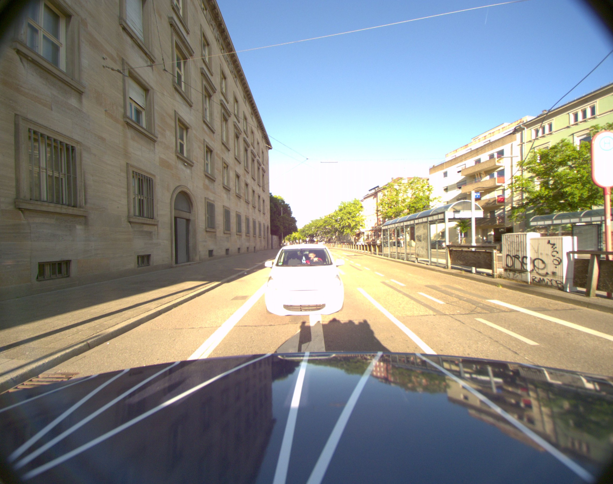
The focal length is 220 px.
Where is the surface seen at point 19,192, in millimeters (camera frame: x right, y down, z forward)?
(-7414, -1340, 5532)

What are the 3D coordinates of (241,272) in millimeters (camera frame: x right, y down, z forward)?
(-3550, 1526, 11590)

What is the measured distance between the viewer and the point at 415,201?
1673 inches

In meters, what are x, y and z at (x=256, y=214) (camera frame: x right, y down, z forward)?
(-7.28, -4.29, 30.56)

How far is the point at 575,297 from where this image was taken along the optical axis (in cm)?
517

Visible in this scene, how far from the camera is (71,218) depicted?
6.69 metres

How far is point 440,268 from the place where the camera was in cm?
1070

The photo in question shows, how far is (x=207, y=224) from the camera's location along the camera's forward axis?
15737 millimetres

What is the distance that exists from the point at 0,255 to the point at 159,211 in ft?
19.3

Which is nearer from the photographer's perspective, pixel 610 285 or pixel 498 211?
pixel 610 285

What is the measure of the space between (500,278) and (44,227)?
14036mm

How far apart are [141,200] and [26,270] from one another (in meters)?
5.10

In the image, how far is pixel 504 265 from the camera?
6767mm

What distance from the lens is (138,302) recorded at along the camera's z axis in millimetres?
5936

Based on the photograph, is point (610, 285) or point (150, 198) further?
point (150, 198)

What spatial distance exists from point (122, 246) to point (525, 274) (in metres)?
13.8

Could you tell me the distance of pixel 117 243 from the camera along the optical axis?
8370 millimetres

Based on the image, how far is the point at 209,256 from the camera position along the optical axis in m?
16.3

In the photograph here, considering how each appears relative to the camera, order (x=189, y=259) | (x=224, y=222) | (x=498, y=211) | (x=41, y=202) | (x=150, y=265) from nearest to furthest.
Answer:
(x=41, y=202), (x=150, y=265), (x=189, y=259), (x=224, y=222), (x=498, y=211)

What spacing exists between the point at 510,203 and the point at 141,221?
134 ft

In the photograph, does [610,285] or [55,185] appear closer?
[610,285]

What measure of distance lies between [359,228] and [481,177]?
3508cm

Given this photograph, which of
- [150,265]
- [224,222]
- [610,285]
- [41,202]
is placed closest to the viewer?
[610,285]
